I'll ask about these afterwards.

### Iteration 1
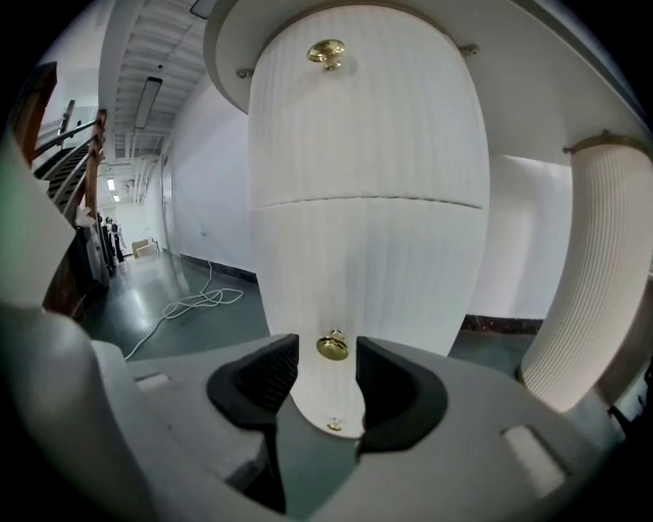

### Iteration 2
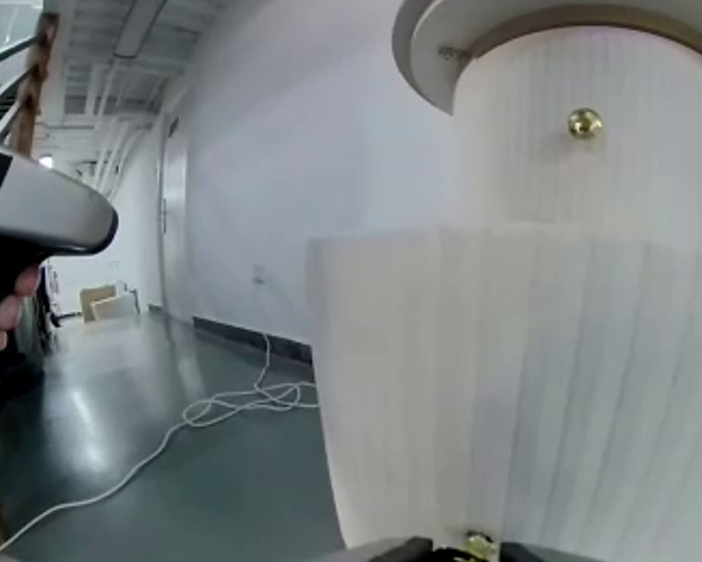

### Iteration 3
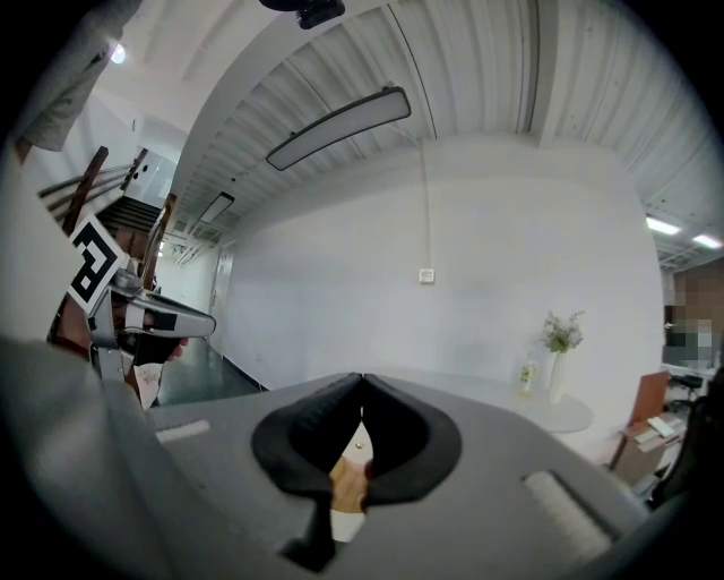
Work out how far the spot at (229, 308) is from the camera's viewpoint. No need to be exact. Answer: Approx. 2373 millimeters
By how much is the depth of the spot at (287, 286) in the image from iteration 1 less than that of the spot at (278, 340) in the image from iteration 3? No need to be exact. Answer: 1493 millimeters
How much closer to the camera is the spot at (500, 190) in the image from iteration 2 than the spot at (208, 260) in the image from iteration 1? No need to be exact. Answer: 1103 millimeters
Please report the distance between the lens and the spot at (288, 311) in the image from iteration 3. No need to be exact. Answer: Approx. 1597 millimeters
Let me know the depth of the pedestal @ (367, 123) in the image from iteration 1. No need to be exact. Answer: Approx. 78 millimeters
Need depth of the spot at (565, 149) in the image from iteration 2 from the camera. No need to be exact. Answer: Approx. 242 millimeters
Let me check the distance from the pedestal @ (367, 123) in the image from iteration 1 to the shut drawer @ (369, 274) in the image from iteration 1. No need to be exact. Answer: Approx. 104 millimeters
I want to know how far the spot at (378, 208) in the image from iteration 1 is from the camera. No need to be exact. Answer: Approx. 101 millimeters
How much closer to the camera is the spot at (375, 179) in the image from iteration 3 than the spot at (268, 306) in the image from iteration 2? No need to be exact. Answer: 449 millimeters
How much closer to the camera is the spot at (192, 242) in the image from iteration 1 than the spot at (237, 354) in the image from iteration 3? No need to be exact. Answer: 532 millimeters
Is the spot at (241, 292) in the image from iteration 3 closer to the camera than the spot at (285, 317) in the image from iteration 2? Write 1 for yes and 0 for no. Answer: 0
